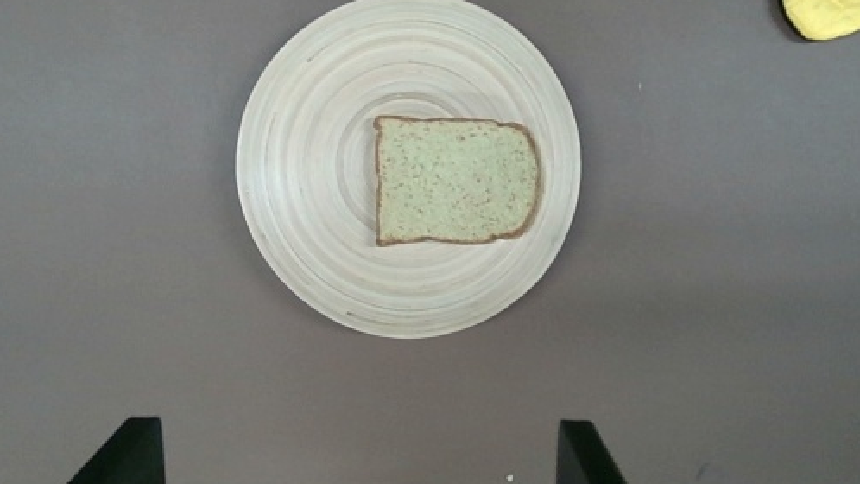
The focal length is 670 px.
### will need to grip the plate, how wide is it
30.4 cm

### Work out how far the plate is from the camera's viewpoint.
60.0 cm

